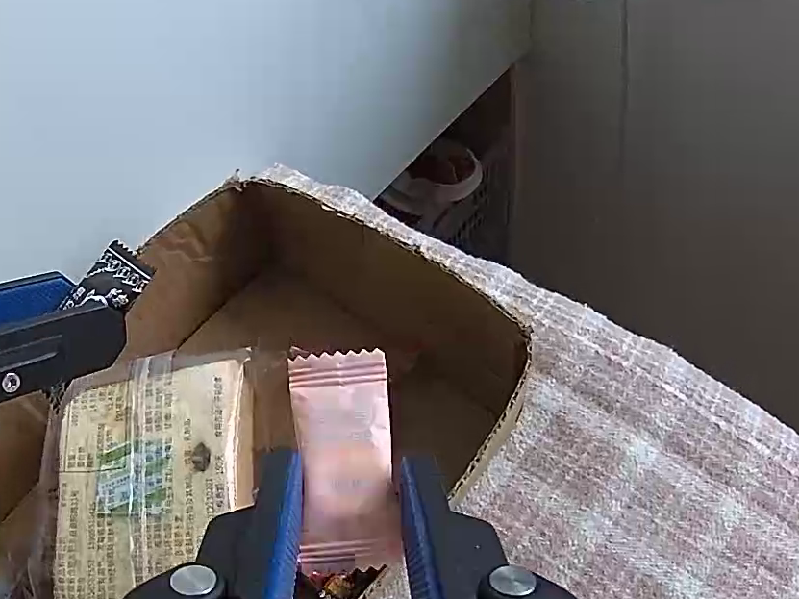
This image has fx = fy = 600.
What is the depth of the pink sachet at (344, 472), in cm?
13.5
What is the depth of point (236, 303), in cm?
30.6
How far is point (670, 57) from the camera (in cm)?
46.8
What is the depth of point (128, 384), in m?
0.222
